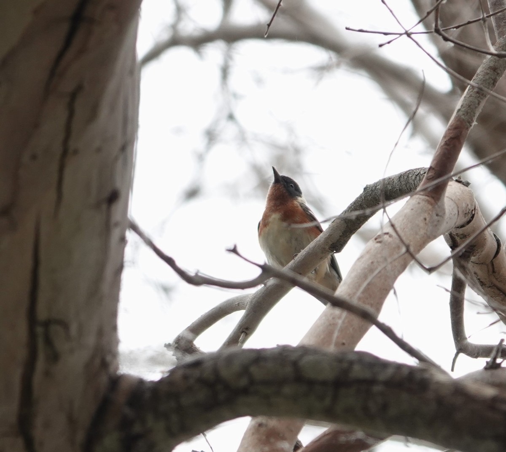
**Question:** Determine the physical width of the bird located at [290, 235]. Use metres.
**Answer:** 0.049 metres

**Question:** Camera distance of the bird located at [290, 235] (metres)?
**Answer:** 0.686 metres

